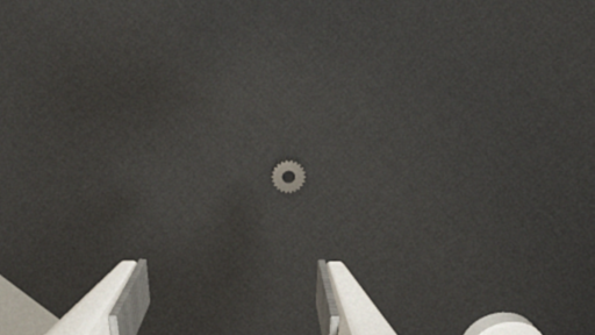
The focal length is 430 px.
Along the camera's viewing axis, the gear is four hundred twenty-eight millimetres out.
My fingers reach the surface at (x=230, y=49) once I move twenty-two millimetres left, fifty-seven millimetres up and two hundred ninety-nine millimetres forward.
Aligning the TCP with the gear requires a shift to the right.
Depth-wise, along the approach, the surface at (x=4, y=113) lies in front of the fingers by two hundred ninety-seven millimetres.
To grasp the surface at (x=4, y=113), the jaws have to slide left.
